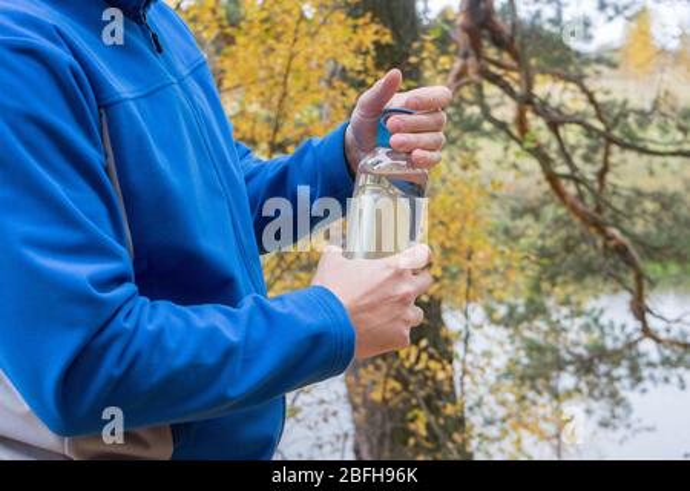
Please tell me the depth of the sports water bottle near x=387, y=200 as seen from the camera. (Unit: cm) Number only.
142
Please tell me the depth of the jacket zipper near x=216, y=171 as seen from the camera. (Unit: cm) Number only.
133
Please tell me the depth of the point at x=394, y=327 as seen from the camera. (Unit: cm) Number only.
123
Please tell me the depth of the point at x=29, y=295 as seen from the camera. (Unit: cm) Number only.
110
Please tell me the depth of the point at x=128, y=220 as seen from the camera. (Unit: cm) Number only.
121
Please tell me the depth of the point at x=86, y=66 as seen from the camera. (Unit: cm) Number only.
118
